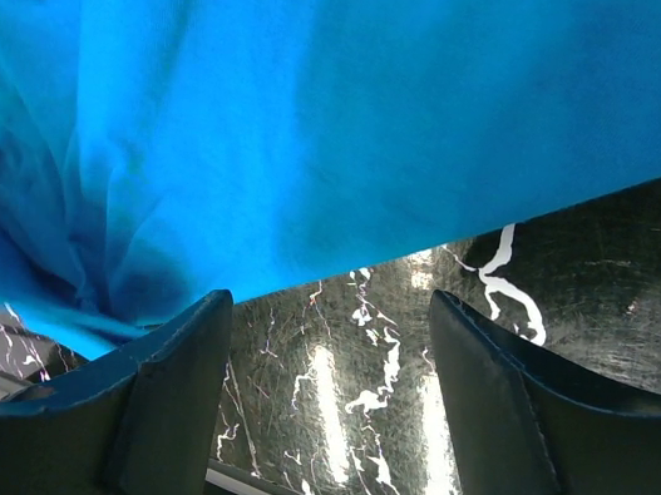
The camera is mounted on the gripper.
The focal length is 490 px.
nearer the camera? the spot at <656, 399> or the spot at <420, 453>

The spot at <656, 399>.

I'm trying to tell which is farther from the camera, the spot at <353, 20> or the spot at <339, 336>.

The spot at <339, 336>.

ok so the spot at <581, 439> and the spot at <178, 115>, which one is further away from the camera in this shot

The spot at <178, 115>.

What is the depth value of the spot at <346, 396>? A rough figure will do.

Approximately 0.21 m.

I'm wondering how far the spot at <656, 399> is from the spot at <339, 336>. A rough figure will do.

Approximately 0.14 m.

